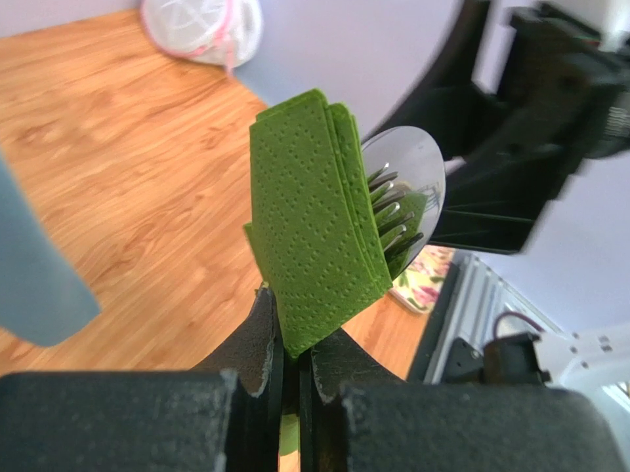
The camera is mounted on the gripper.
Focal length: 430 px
- Which has more distance from the camera: the surface at x=548, y=377 or the surface at x=571, y=290? Use a full sentence.
- For the surface at x=571, y=290 versus the surface at x=548, y=377, the deeper object is the surface at x=571, y=290.
- So is the surface at x=289, y=240 further from the camera than 17 cm, would you say? (Y/N)
- N
- Is the surface at x=325, y=240 in front of the surface at x=52, y=439, as seen from the camera? (Y/N)
- N
- closer one? the surface at x=437, y=444 / the surface at x=104, y=191
Use a full sentence.
- Out of the surface at x=437, y=444 and the surface at x=104, y=191, closest to the camera is the surface at x=437, y=444.
- Calculate the distance from the surface at x=289, y=240 to the surface at x=437, y=444. [cm] No need to be exact. Use a full sentence.
- Measured point to point, the surface at x=289, y=240 and the surface at x=437, y=444 are 7 cm apart.
- The surface at x=325, y=240 from the surface at x=548, y=377, distance (cm)? No need to be exact. Use a full sentence.
- The surface at x=325, y=240 and the surface at x=548, y=377 sit about 47 cm from each other.
- Please determine how far apart the surface at x=104, y=191 and the surface at x=52, y=439 are. [cm] No need to be exact. Use a full sentence.
- The straight-line distance between the surface at x=104, y=191 and the surface at x=52, y=439 is 53 cm.
